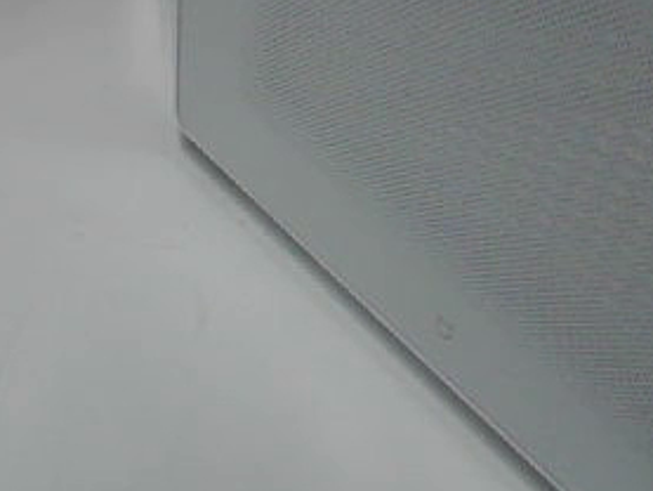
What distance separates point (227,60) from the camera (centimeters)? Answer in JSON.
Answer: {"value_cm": 49.0}
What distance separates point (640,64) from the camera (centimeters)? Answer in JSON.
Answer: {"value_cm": 32.2}
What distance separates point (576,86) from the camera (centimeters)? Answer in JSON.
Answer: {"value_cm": 34.2}
